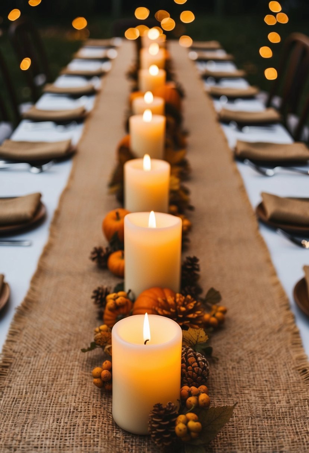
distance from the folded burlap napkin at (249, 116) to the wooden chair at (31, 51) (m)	1.315
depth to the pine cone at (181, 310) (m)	1.096
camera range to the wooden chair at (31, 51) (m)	3.127
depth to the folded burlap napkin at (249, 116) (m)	2.110
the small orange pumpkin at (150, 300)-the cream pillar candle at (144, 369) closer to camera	cream pillar candle
